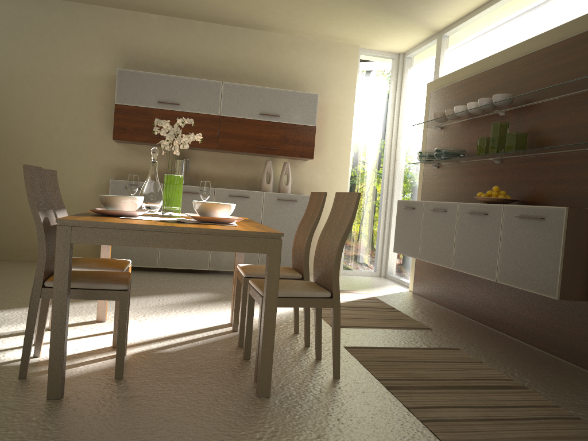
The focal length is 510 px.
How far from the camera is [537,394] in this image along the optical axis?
2754 millimetres

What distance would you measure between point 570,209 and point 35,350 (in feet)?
10.4

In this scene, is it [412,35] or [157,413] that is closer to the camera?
[157,413]

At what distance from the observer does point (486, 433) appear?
2.21 metres

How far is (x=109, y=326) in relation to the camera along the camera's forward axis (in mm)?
3441

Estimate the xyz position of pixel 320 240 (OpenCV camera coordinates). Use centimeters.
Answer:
(16, 12, 303)

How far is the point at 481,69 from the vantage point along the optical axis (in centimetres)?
477

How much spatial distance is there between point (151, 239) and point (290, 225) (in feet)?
12.8

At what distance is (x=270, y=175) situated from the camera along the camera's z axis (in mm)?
6208

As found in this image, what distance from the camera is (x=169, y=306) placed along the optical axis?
4152mm

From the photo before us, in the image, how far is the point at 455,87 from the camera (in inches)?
202

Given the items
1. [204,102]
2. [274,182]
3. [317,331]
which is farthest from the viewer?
[274,182]

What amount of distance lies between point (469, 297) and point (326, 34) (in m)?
3.58

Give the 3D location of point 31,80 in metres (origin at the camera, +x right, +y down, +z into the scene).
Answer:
(-2.96, -1.58, 5.75)

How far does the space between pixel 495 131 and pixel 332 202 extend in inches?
111

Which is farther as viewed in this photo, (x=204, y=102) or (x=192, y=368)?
(x=204, y=102)

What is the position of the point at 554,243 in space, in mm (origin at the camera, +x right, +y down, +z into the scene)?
(1616, 144, 3161)

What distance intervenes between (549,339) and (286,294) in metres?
2.15

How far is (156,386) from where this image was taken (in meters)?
2.46

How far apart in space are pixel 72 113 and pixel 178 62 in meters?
1.37

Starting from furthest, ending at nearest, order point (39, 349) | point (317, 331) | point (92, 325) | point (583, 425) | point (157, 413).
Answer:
point (92, 325) → point (317, 331) → point (39, 349) → point (583, 425) → point (157, 413)

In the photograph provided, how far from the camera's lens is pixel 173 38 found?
605 cm

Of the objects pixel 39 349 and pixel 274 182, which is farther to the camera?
pixel 274 182
